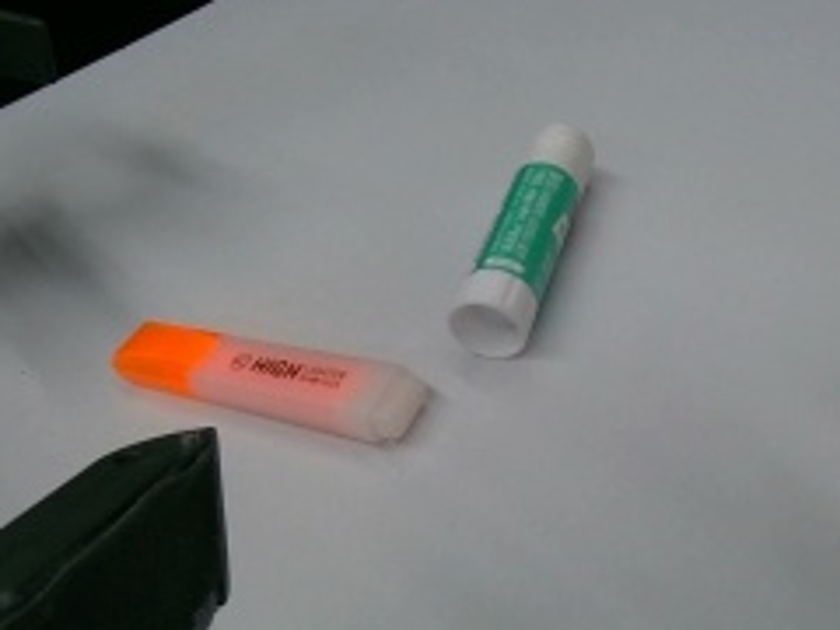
width of the glue stick at pixel 502,292?
Options: 2.2 centimeters | 3.9 centimeters
2.2 centimeters
Teleop here, how wide is the highlighter at pixel 348,397 so I can set the jaws?
Options: 3.9 centimeters | 2.4 centimeters
2.4 centimeters
Tell me the distance between the camera and the glue stick at pixel 502,292.
Options: 22.7 centimeters | 13.2 centimeters | 7.7 centimeters
22.7 centimeters
